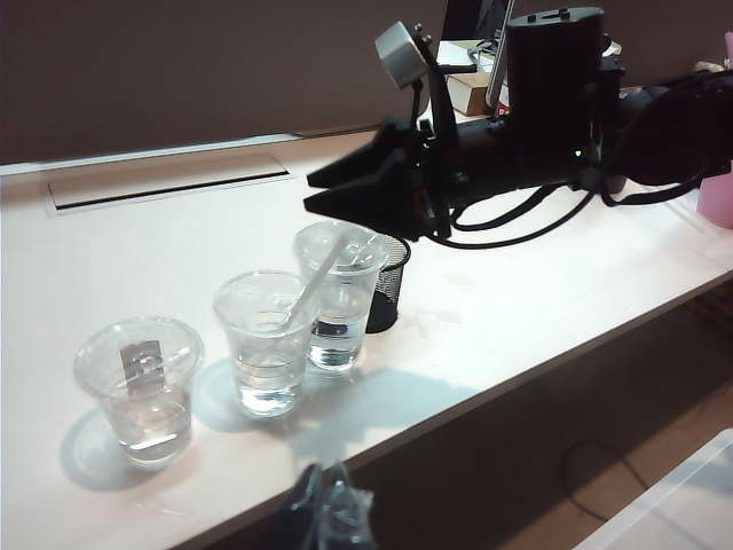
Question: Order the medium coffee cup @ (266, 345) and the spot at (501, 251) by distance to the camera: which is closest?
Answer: The medium coffee cup @ (266, 345) is closer to the camera.

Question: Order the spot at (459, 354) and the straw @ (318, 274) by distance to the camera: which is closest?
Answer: The straw @ (318, 274) is closer to the camera.

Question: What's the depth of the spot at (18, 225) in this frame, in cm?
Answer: Around 73.0 centimeters.

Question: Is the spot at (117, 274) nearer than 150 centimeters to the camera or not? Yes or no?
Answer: Yes

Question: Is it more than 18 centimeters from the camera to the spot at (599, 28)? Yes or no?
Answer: Yes

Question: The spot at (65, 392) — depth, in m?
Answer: The depth is 0.516 meters.

